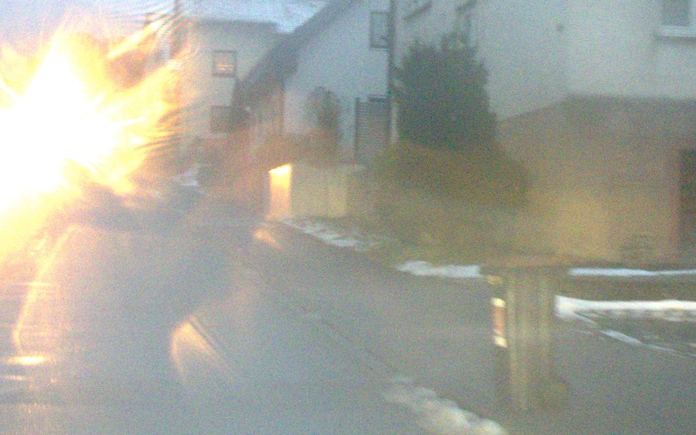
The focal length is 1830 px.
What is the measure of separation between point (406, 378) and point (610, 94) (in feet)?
43.1

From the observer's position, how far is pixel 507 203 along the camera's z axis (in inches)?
1058

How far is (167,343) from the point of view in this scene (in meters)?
16.3

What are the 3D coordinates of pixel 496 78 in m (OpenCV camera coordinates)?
(2.19, -2.04, 26.91)

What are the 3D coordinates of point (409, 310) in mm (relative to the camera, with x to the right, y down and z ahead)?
(656, 984, 19448)

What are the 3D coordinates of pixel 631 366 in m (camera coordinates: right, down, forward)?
(2.23, 1.16, 14.41)

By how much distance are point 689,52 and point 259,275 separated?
709cm

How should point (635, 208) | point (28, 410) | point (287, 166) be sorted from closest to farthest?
point (28, 410) → point (635, 208) → point (287, 166)

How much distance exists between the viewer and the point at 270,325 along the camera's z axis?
1829cm

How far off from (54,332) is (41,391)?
4.92 m

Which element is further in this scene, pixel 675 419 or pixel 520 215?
pixel 520 215

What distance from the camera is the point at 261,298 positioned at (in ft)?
70.9

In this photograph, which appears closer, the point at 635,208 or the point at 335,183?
the point at 635,208

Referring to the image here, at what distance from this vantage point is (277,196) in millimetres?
49678

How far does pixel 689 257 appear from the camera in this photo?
26.6 meters

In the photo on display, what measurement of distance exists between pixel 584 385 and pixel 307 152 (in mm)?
38803

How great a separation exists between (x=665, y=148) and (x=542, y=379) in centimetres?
1587

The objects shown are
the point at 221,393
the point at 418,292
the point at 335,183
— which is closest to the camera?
the point at 221,393

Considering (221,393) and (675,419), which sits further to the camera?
(221,393)

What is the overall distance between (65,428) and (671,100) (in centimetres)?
1711

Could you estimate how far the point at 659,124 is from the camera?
26.6 meters

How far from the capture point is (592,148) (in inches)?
1038

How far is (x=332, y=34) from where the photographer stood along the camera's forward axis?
198 ft
